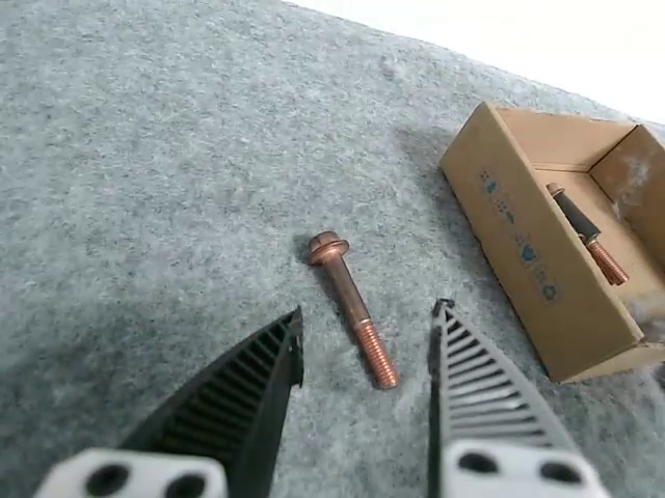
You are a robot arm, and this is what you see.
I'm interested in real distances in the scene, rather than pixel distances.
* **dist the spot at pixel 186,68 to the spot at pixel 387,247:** 17.6 cm
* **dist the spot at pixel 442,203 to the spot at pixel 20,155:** 23.3 cm
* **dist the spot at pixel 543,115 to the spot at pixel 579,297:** 14.4 cm
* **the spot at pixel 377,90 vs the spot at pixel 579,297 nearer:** The spot at pixel 579,297
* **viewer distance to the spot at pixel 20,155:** 22.0 cm
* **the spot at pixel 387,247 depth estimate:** 26.0 cm
